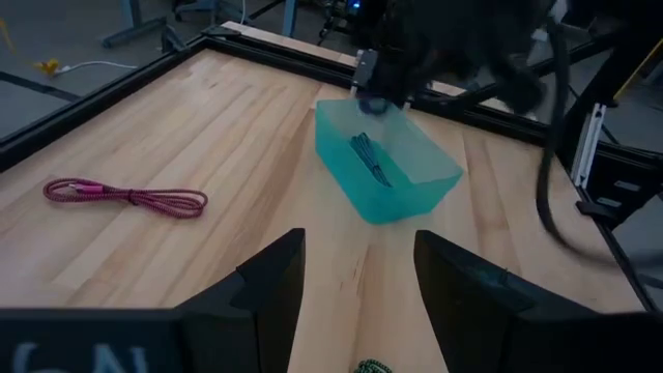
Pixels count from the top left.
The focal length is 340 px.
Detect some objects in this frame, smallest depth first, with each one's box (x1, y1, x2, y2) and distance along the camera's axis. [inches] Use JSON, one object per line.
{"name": "red braided cable", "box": [42, 178, 208, 219], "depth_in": 14.0}
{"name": "teal plastic bin", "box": [315, 99, 463, 224], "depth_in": 18.5}
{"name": "yellow plug", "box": [33, 58, 59, 77], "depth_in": 80.4}

